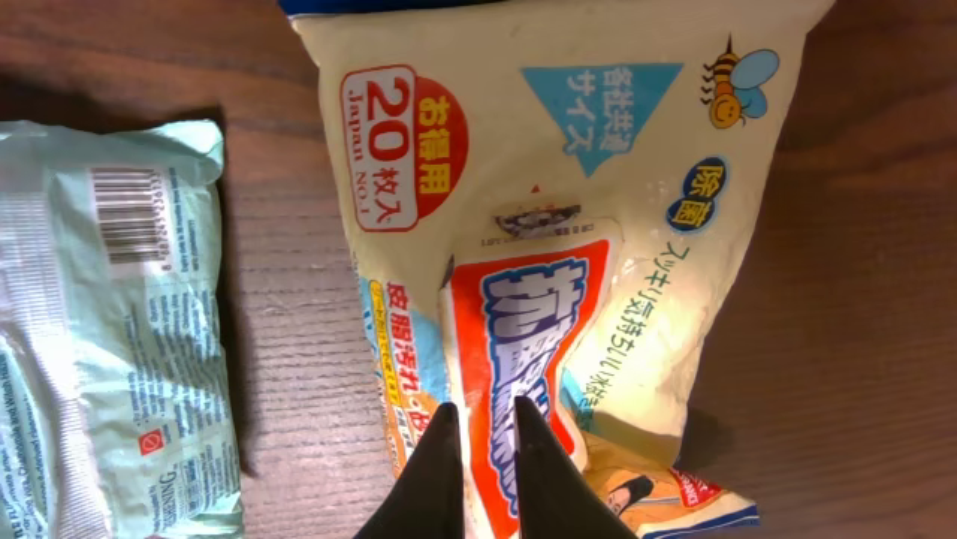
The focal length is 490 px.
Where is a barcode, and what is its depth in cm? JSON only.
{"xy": [127, 187], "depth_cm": 11.8}
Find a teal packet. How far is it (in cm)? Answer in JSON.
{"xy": [121, 457], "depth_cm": 11.6}
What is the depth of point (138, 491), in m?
0.12
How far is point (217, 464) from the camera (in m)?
0.14
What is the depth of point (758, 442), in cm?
21.4
